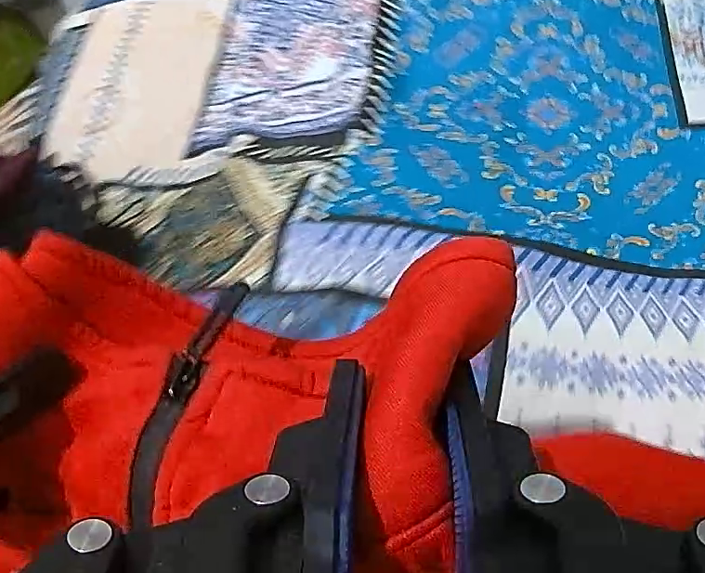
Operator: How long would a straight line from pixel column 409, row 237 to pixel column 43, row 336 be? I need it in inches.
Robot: 7.3
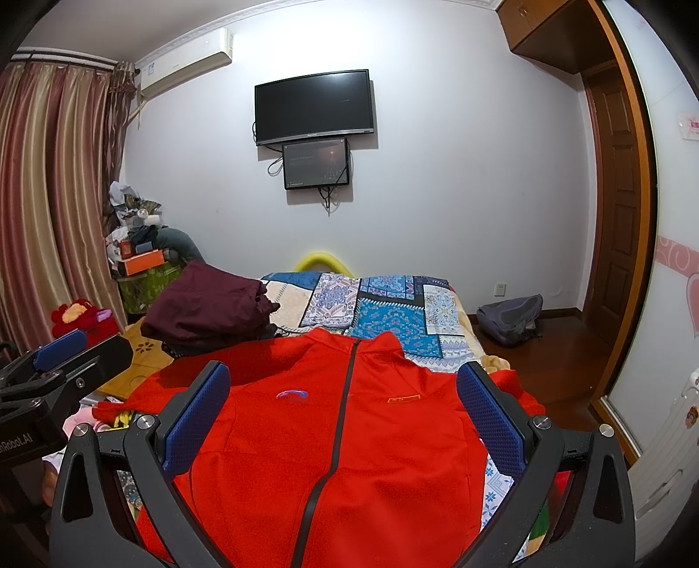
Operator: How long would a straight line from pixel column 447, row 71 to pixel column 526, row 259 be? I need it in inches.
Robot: 54.6
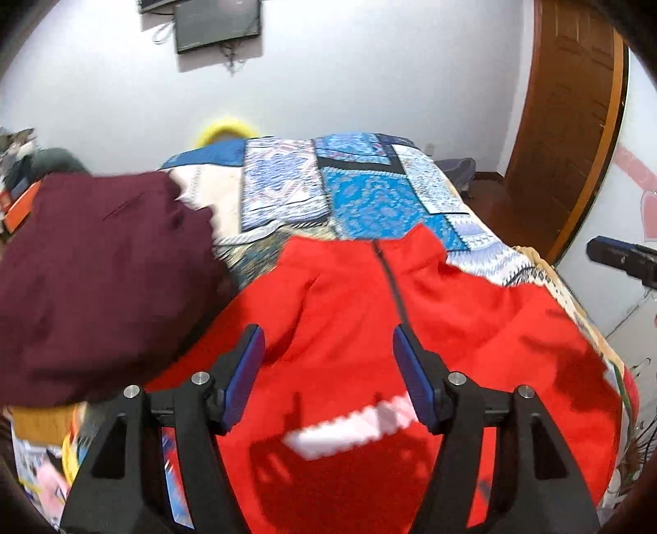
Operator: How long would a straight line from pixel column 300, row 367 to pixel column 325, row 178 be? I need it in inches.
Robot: 15.8
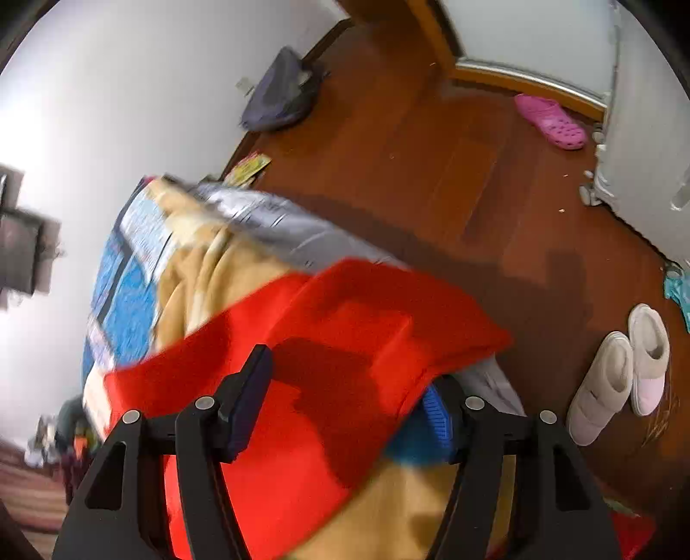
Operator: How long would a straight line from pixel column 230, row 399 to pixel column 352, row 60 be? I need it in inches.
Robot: 61.6
